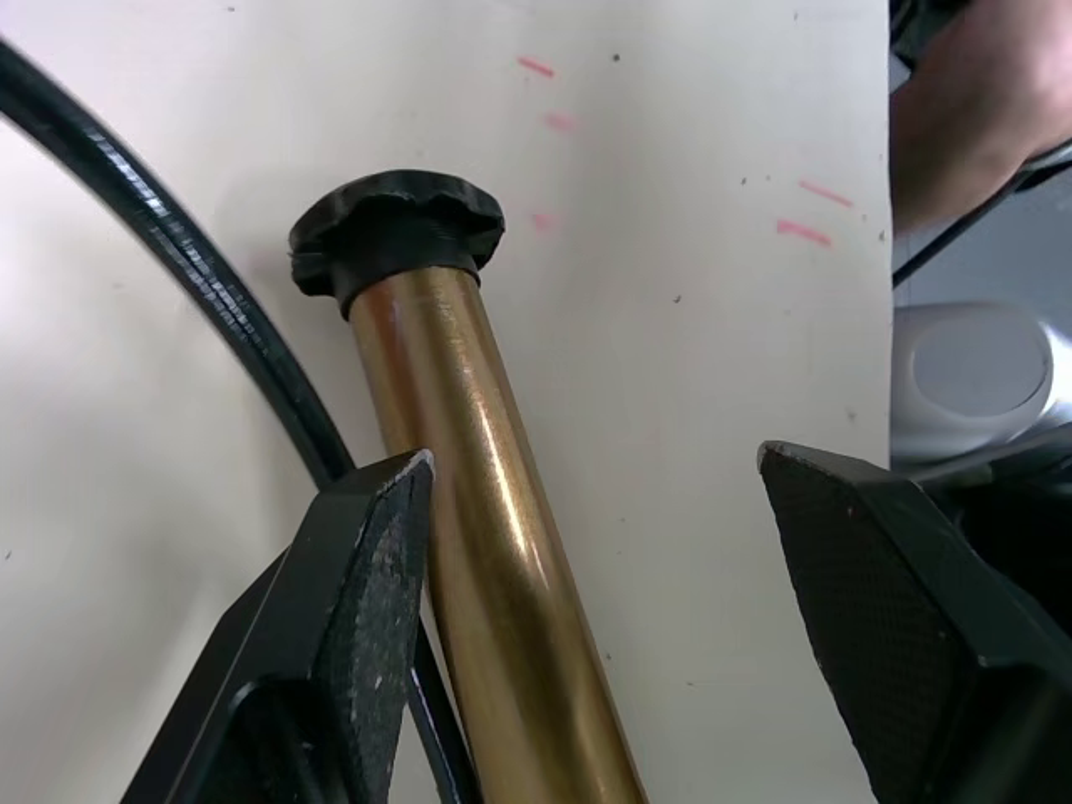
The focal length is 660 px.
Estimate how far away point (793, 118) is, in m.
0.21
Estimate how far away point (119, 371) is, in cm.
12.6
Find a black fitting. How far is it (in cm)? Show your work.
Location: (396, 221)
Edges: (292, 265), (500, 207)
Span in pixels = sqrt((500 - 292)^2 + (265 - 207)^2) = 216 px
True span ≈ 4.4 cm
Depth = focal length * true span / span in pixels = 660 * 4.4 / 216 = 13.4 cm
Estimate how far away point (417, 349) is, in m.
0.12
